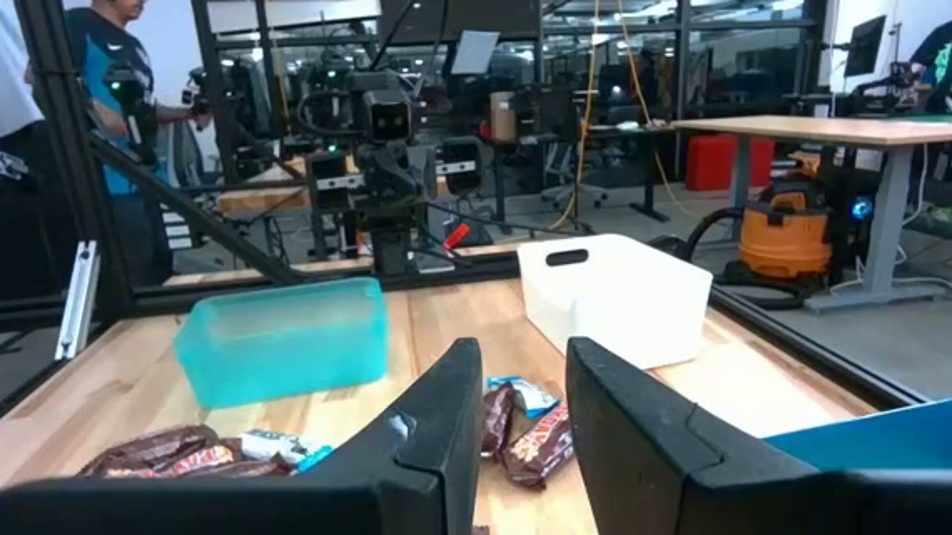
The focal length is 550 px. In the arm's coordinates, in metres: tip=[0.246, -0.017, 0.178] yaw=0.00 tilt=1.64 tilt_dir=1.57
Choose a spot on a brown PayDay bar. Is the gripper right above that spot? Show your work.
Brown PayDay bar: at (538, 453)
Spot straight below the gripper: below the picture
Offset right in the picture ~ 0.017 m
Offset up in the picture ~ 0.218 m
Picture right, in the arm's axes = (cos(yaw), sin(yaw)) = (cos(0.00), sin(0.00)) = (1.000, 0.000)
Picture up, in the arm's axes = (-sin(yaw), cos(yaw)) = (0.000, 1.000)
Move = offset right * picture right + offset up * picture up = 0.017 * (1.000, 0.000) + 0.218 * (0.000, 1.000) = (0.017, 0.218) m
Target = tip + move = (0.246, -0.017) + (0.017, 0.218) = (0.263, 0.201) m
Length of the move = sqrt(0.017**2 + 0.218**2) = 0.219 m
Lined up (within 0.02 m)? 0.219 >= 0.02, so no
